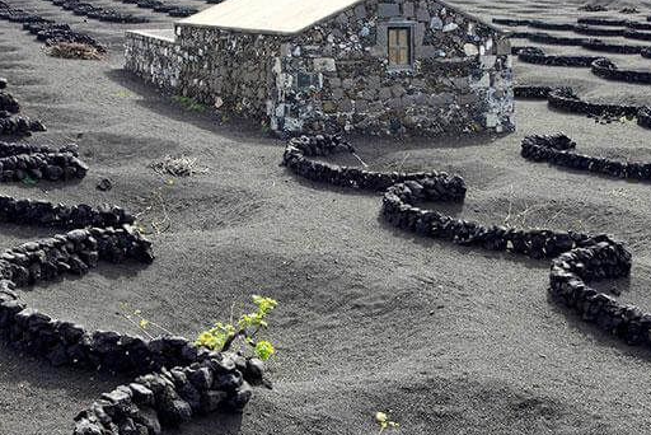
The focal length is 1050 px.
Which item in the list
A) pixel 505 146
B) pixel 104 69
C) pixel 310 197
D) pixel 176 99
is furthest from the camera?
pixel 104 69

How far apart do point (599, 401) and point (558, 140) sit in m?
13.4

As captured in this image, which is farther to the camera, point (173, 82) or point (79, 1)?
point (79, 1)

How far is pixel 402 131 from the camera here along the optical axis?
82.7 ft

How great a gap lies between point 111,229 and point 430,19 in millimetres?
12513

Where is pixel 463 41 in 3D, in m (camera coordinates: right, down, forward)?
(3.34, -4.26, 25.49)

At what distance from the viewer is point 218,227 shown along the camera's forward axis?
697 inches

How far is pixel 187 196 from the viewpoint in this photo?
19388 millimetres

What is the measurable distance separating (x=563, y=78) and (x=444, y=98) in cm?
1103

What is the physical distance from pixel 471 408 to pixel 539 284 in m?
4.29

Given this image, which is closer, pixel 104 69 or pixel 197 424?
pixel 197 424

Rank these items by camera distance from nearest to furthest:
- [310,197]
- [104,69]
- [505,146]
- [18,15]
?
[310,197] → [505,146] → [104,69] → [18,15]

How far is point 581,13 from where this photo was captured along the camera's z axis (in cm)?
6323

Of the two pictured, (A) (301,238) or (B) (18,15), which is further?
(B) (18,15)

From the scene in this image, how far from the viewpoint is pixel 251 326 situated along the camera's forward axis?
1280cm

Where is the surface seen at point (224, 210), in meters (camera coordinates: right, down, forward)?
(-1.77, -0.12, 18.59)

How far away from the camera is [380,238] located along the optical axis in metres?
16.7

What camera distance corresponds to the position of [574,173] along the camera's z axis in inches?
853

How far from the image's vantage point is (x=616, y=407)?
10.7m

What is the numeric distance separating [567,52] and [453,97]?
18.9 meters

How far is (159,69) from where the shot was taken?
32.2m

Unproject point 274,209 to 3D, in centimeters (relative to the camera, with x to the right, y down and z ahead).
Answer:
(-89, -14, 1828)

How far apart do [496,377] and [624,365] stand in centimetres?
170
